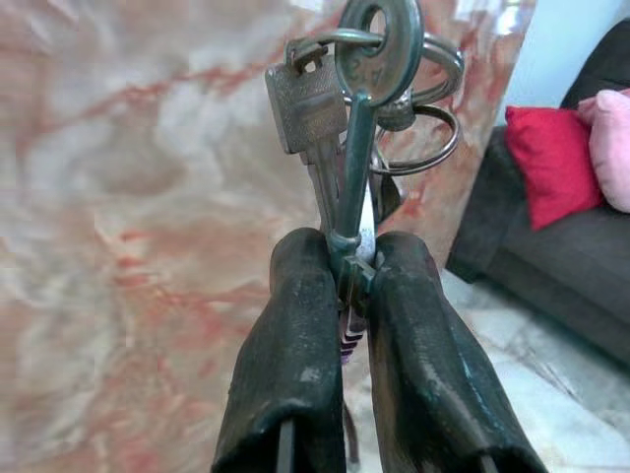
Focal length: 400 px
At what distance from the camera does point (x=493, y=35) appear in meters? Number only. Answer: 0.534
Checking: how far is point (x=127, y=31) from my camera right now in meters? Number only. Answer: 0.247
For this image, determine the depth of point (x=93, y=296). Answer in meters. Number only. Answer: 0.318
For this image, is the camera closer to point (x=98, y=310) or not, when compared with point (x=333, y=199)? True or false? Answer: false
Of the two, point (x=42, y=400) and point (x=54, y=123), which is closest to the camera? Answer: point (x=54, y=123)
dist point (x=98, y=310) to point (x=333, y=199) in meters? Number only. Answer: 0.307
